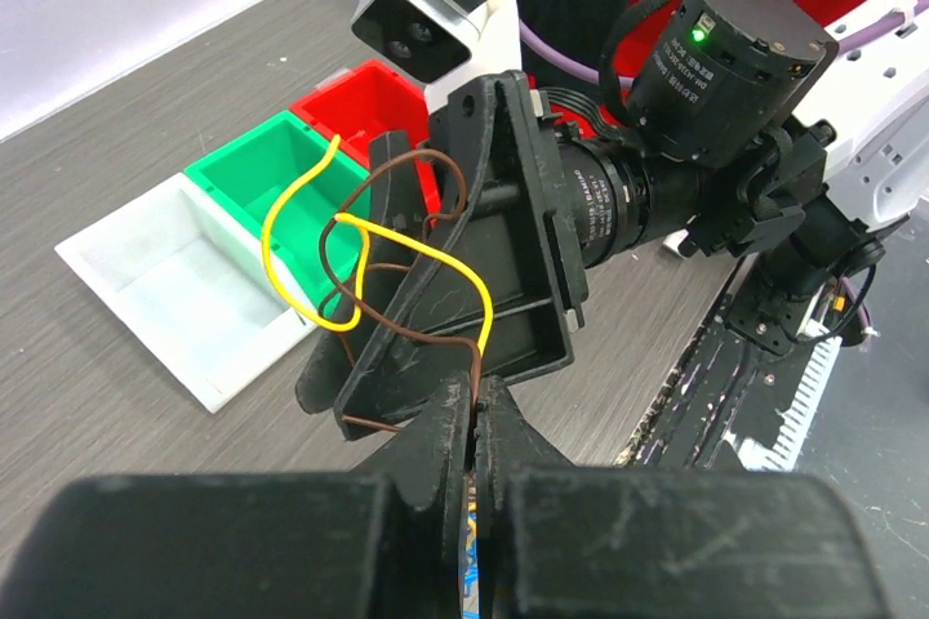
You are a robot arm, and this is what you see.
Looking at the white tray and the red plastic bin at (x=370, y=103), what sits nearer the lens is the white tray.
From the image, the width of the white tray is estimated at 4.7 in.
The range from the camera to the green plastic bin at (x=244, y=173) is 21.6 in.
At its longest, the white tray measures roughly 7.3 in.
